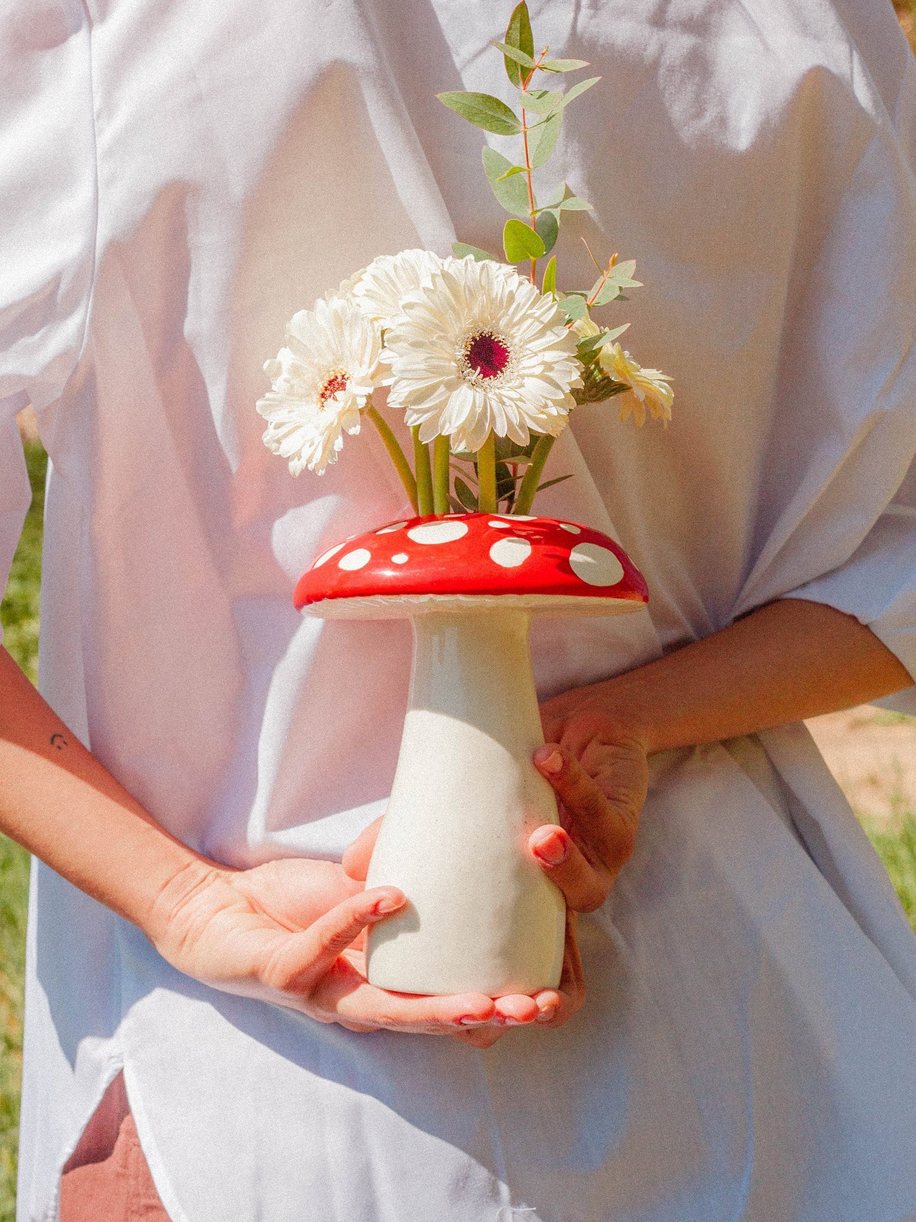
(1) How far is it from the red mushroom cap near x=471, y=569 over to the point at x=494, y=592? Tell me briefly.
Solution: Roughly 1.4 centimetres in a straight line.
(2) Measure the straight-line distance from the mushroom vase near x=470, y=737 to the white gerbera daisy near x=482, y=357. Tell me briefly.
Solution: Close to 17.6 centimetres.
(3) I'd like the distance from the camera to the white gerbera daisy near x=482, y=357. Tell me briefly.
Solution: Maybe 78.0 centimetres.
